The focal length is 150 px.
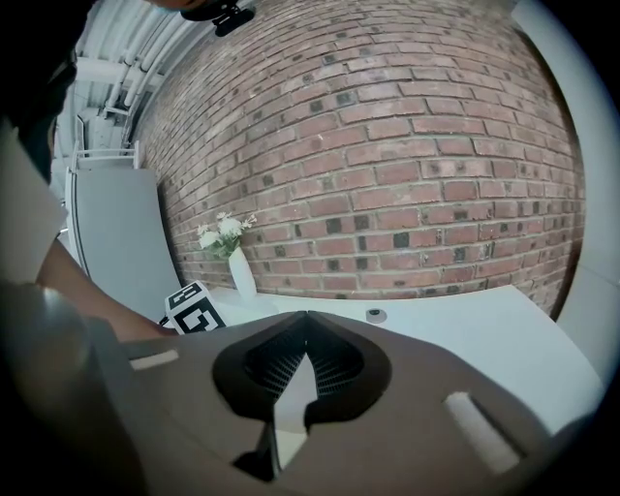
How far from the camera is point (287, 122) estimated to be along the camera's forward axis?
1.193 feet

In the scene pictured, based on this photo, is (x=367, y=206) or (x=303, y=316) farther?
(x=367, y=206)

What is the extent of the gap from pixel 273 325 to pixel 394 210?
1.240 ft

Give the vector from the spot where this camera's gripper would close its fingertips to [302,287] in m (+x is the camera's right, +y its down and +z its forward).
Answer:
(-0.018, 0.097, 0.388)

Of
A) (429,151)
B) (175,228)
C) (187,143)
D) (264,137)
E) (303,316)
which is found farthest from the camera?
(175,228)

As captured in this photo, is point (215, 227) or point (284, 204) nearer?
point (284, 204)

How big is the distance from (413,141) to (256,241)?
56.6cm

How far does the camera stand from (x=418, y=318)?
0.29 m

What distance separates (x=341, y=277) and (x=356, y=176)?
292 mm

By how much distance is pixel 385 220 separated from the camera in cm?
35.6

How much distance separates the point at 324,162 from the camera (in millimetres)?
367

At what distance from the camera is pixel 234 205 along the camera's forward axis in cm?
50.4

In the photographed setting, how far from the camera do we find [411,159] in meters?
0.29

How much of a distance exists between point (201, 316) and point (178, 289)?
0.91 metres

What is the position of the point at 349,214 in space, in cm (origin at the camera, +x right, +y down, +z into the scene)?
(10.6, -7.9, 38.3)

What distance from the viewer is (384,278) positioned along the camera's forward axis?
1.296 ft

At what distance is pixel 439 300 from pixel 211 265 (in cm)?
92.2

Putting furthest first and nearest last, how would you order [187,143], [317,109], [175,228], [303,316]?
1. [175,228]
2. [187,143]
3. [317,109]
4. [303,316]

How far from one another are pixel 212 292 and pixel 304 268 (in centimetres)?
50.6

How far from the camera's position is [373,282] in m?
0.41

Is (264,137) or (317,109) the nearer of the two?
(317,109)

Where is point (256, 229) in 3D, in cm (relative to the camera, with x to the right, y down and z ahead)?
(-18.9, -5.2, 49.7)

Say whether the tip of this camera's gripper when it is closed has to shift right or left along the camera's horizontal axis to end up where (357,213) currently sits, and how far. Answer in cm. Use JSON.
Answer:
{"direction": "right", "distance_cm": 13.5}

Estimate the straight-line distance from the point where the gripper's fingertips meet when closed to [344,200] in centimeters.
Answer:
33.5

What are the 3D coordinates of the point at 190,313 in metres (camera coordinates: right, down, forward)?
(-0.158, 0.092, 0.151)

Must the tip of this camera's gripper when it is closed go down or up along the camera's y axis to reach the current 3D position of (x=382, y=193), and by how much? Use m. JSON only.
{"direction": "up", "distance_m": 0.182}

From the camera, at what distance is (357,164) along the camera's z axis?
341 mm
